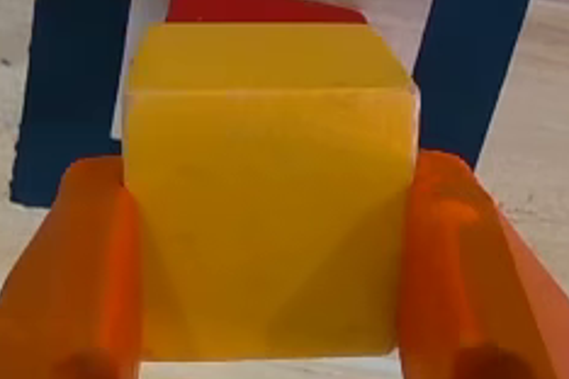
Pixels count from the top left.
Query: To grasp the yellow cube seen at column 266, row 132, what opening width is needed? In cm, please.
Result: about 3.7 cm
